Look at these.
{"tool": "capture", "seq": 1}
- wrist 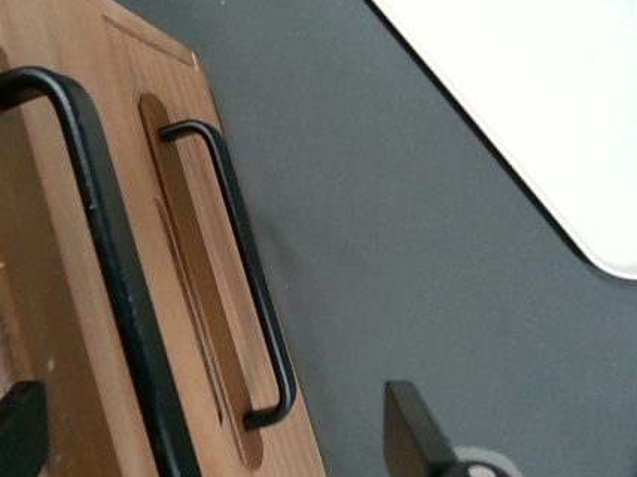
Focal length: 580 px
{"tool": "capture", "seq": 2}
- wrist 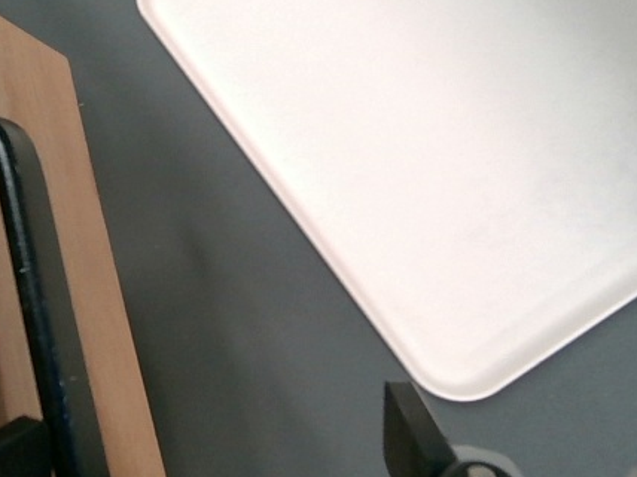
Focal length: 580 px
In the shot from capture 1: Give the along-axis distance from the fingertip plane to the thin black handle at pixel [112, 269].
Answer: 0.016 m
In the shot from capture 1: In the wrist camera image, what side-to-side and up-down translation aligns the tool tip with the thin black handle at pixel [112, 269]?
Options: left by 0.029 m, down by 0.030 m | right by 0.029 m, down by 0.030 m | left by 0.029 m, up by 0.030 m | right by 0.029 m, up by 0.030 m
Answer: left by 0.029 m, up by 0.030 m
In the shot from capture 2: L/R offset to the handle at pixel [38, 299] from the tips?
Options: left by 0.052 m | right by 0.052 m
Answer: left by 0.052 m
